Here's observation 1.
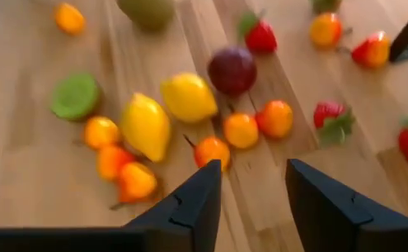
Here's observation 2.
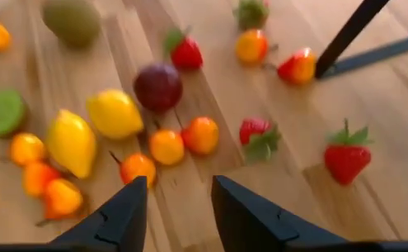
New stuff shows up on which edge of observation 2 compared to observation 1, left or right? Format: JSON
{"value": "right"}
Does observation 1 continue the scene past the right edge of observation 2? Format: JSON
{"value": "no"}
